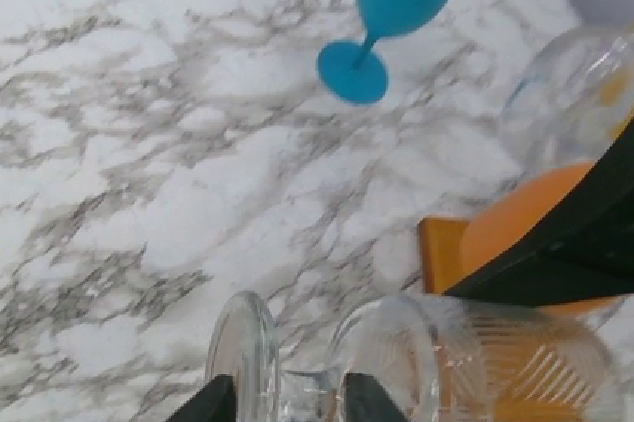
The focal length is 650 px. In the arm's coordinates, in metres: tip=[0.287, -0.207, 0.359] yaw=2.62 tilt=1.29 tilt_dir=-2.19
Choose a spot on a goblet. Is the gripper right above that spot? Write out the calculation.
Goblet: pixel (398, 2)
Going straight down, the gripper lands at: (267, 408)
Offset right in the image ≈ 0.137 m
Offset up in the image ≈ 0.373 m
Image right, in the arm's axes = (cos(yaw), sin(yaw)) = (cos(2.62), sin(2.62)) = (-0.867, 0.498)
Image up, in the arm's axes = (-sin(yaw), cos(yaw)) = (-0.498, -0.867)
Move = offset right × image right + offset up × image up = 0.137 × (-0.867, 0.498) + 0.373 × (-0.498, -0.867) = (-0.305, -0.255) m
Goal = tip + move = (0.287, -0.207) + (-0.305, -0.255) = (-0.018, -0.462) m
Length of the move = √((-0.305)² + (-0.255)²) = 0.398 m
Lined up (within 0.02 m)? 0.398 ≥ 0.02, so no
